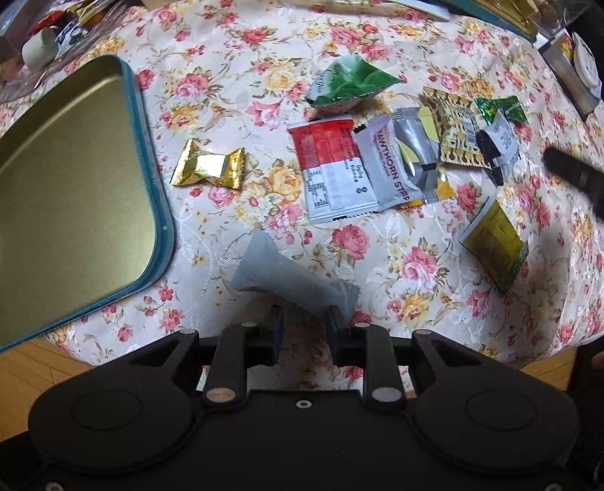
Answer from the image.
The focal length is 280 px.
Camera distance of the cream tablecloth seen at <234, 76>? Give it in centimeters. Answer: 19.6 cm
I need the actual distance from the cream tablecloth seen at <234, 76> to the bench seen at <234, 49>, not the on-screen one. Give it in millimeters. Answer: 31 mm
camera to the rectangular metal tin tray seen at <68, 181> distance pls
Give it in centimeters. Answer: 17.9 cm
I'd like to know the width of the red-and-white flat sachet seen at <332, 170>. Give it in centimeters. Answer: 4.1 cm
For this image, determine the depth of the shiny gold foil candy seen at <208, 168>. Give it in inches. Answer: 6.9 in
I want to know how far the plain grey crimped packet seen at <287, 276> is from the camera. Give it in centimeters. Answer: 18.3 cm
